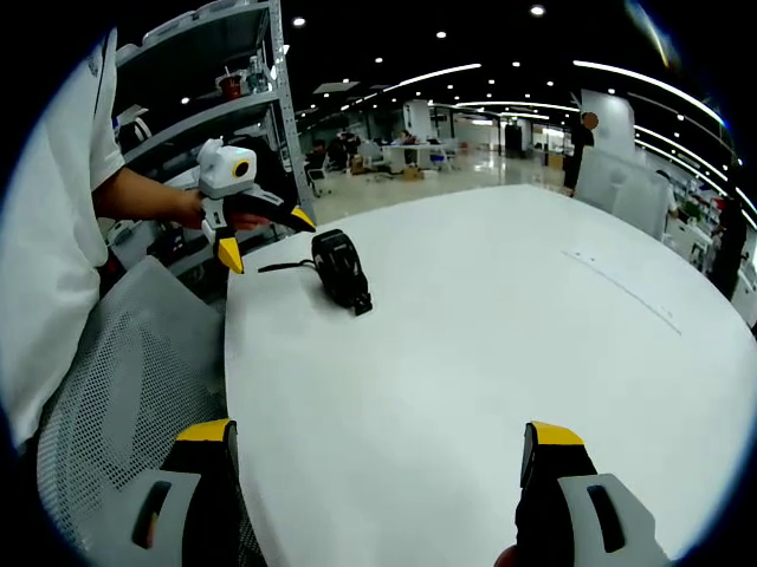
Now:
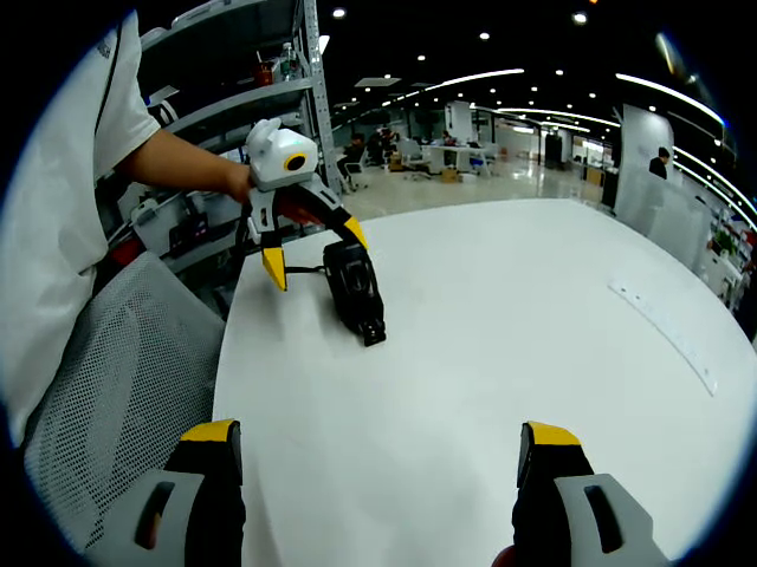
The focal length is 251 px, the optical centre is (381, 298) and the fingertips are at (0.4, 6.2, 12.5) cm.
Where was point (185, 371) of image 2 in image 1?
[192, 367]
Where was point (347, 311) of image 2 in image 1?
[336, 288]
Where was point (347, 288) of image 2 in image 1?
[336, 267]
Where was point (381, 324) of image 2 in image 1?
[367, 296]
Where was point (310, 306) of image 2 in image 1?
[302, 294]
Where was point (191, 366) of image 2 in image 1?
[197, 362]
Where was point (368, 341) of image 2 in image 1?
[358, 310]
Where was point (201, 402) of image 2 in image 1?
[212, 393]
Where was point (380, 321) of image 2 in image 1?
[366, 294]
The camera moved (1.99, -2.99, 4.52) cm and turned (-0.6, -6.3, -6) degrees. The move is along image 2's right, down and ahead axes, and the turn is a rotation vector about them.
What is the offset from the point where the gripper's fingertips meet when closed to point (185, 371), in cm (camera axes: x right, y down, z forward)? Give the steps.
Match in image 1: (192, 367)
Lens distortion: too large to triangulate
Depth by eye ~ 22.2 cm
Right of the camera ~ -23.5 cm
Down from the camera ~ 8.7 cm
Offset = (right, down, depth) - fingertips = (-23.5, 8.7, 22.2) - (0.4, 6.2, 12.5) = (-23.9, 2.5, 9.7) cm
Between the fingers? no
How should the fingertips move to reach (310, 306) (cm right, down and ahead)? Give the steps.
Match in image 1: (302, 294)
Lens distortion: small
With the camera's turn undone = (302, 294) rotated by (0.6, 6.3, 6) degrees = (332, 285)
Shift in x = 332 - 310 = 22 px
Pixels from centre = 332 - 381 = -49 px
Depth = (focal length * move right - pixels from centre * move ahead) / shift = (251 * 1.99 - (-49) * 4.52) / 22 = (499.49 - (-221.48)) / 22 = 720.97 / 22 = 32.8 cm
Right of the camera ~ -9.6 cm
Down from the camera ~ 1.1 cm
Offset = (right, down, depth) - fingertips = (-9.6, 1.1, 32.8) - (0.4, 6.2, 12.5) = (-10.0, -5.1, 20.3) cm
Between the fingers? no
